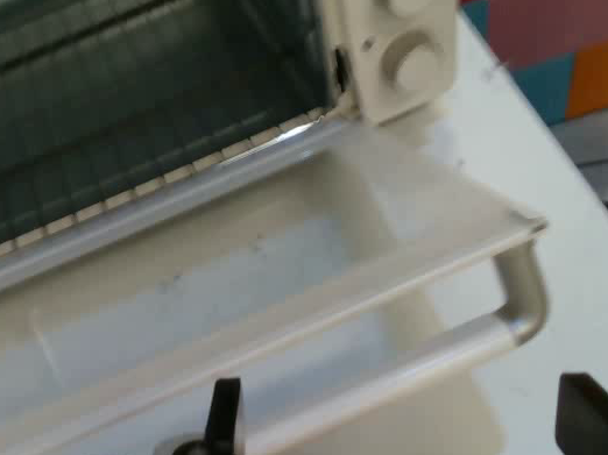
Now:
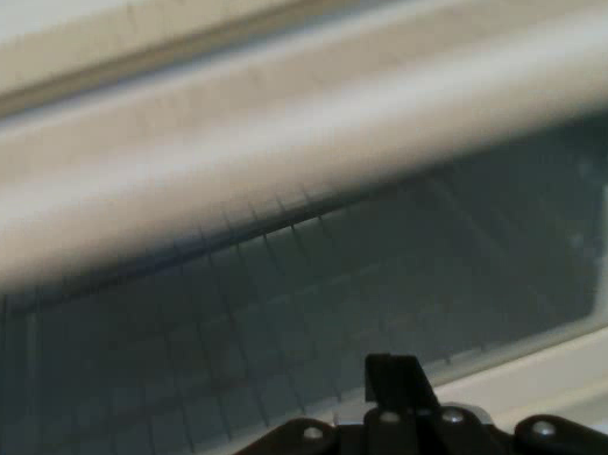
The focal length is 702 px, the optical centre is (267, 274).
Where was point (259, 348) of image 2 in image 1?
[70, 126]
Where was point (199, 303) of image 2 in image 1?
[23, 94]
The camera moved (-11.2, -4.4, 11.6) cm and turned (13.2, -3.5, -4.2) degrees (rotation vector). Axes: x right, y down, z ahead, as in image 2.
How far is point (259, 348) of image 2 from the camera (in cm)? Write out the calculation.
Same point in image 1: (70, 126)
Lens distortion: small
Without the rotation = (70, 126) rotated by (-13.2, 3.5, 4.2) degrees = (125, 279)
Parallax in x = 125 − 259 = -134 px
Pixels from centre = 125 − 267 = -142 px
Depth = (focal length × move right − pixels from centre × move ahead) / parallax = (702 × (-11.2) − (-142) × 11.6) / (-134) = (-7862.4 − (-1647.2)) / (-134) = -6215.2 / (-134) = 46.4 cm
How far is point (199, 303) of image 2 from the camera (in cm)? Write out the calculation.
Same point in image 1: (23, 94)
Lens distortion: small
Without the rotation = (23, 94) rotated by (-13.2, 3.5, 4.2) degrees = (85, 246)
Parallax in x = 85 − 199 = -114 px
Pixels from centre = 85 − 267 = -182 px
Depth = (focal length × move right − pixels from centre × move ahead) / parallax = (702 × (-11.2) − (-182) × 11.6) / (-114) = (-7862.4 − (-2111.2)) / (-114) = -5751.2 / (-114) = 50.4 cm
